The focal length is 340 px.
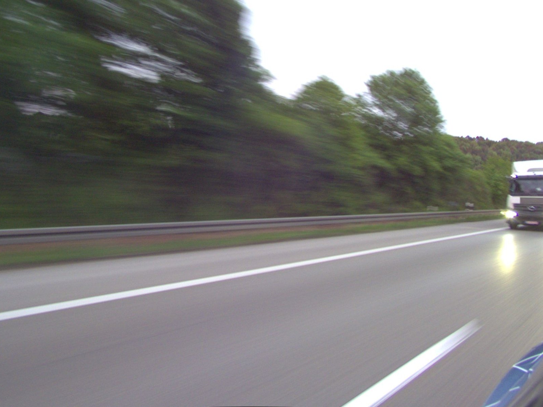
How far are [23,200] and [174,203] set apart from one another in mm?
5367

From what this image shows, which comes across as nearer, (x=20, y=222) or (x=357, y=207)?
(x=20, y=222)

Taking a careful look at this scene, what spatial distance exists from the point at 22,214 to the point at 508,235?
1874 cm

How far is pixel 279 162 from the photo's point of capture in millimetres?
17789

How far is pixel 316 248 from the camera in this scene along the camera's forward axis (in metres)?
10.2

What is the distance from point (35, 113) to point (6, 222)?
157 inches

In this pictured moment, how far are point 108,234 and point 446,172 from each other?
32795 mm

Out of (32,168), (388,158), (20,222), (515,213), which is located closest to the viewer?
(20,222)

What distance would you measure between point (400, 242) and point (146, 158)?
10.1 m

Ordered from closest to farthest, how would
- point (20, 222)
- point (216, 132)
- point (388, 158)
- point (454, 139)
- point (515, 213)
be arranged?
point (20, 222), point (216, 132), point (515, 213), point (388, 158), point (454, 139)

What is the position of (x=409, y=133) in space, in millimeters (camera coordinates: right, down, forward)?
(11680, -5726, 29199)

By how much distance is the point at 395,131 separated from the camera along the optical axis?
28.9m

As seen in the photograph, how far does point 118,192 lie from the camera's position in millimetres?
12112

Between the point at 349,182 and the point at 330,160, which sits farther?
the point at 349,182

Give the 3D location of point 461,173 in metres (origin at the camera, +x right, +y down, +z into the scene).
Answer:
(19.63, -3.04, 35.96)

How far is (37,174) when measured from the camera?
10.5 metres

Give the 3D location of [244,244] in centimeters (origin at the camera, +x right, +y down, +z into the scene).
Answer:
(-87, 125, 1071)

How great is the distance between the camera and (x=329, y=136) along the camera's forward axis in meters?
22.8

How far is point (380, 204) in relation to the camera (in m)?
24.3

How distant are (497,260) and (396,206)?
57.3ft

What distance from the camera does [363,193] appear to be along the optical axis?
77.4ft

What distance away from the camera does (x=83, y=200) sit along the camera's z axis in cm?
1153

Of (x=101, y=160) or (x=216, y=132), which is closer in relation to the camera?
(x=101, y=160)
